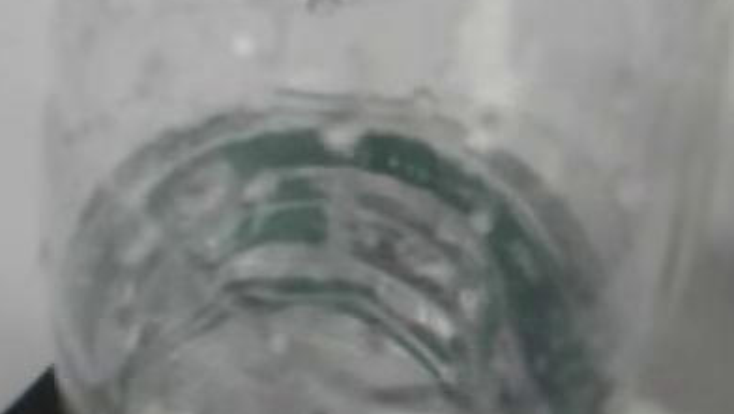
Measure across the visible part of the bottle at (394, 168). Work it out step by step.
Actual span ≈ 19.3 cm
Opposite edges: (45, 168), (708, 168)
Span in the image = 708 − 45 = 663 px
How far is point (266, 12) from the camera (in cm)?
33.0
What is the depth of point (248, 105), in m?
0.28
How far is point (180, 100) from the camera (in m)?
0.28
